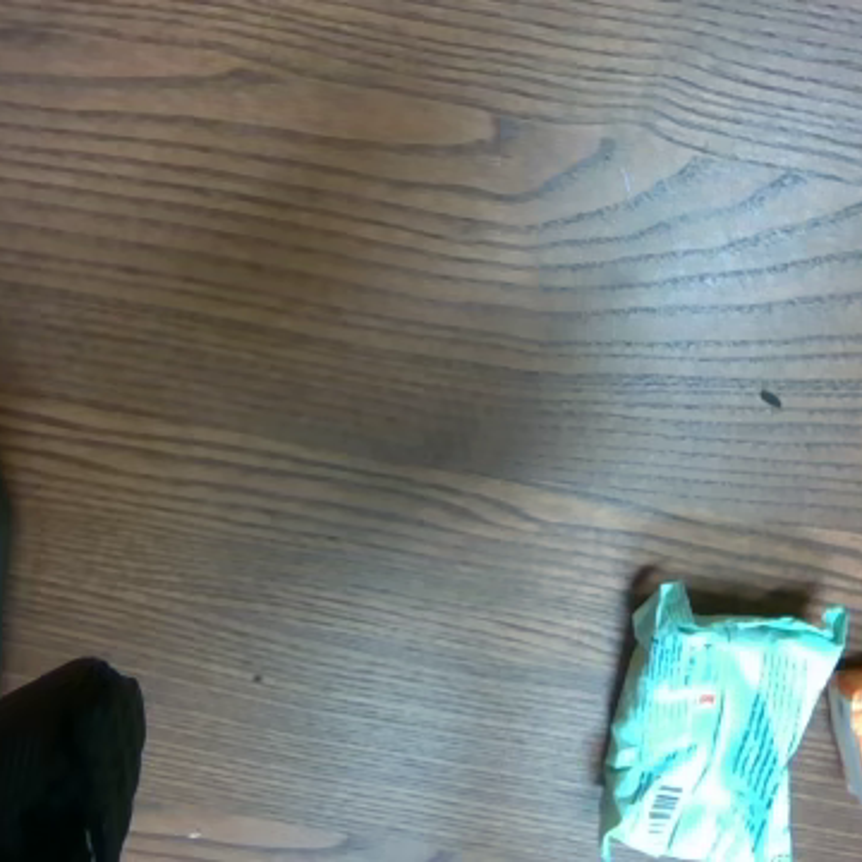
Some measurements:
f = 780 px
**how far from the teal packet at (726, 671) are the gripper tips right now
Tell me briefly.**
Around 196 millimetres to the teal packet at (726, 671).

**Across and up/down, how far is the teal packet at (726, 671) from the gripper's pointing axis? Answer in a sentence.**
Go 78 millimetres right and 120 millimetres down.

